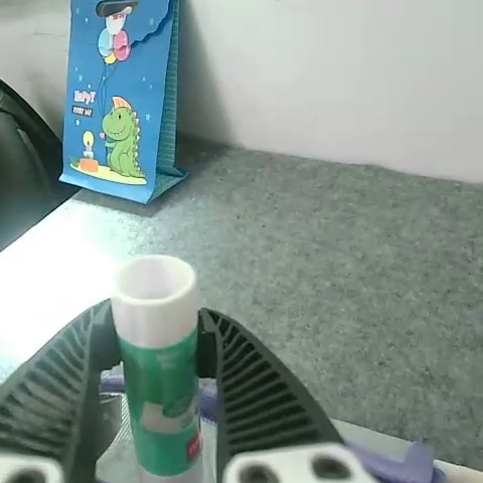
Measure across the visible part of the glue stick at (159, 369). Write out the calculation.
Actual size ≈ 2.0 cm
Opposite edges: (124, 370), (195, 368)
Size in the image = √((195 - 124)² + (370 - 368)²) = 71 px
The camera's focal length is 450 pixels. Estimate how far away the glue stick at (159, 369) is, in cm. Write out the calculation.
Distance = focal length × actual size / size in the image = 450 × 2.0 / 71 = 12.7 cm
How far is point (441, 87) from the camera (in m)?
0.400
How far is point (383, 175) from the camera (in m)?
0.483
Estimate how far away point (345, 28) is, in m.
0.424
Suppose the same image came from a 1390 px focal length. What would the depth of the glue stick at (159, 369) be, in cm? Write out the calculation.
Distance = focal length × actual size / size in the image = 1390 × 2.0 / 71 = 39.2 cm
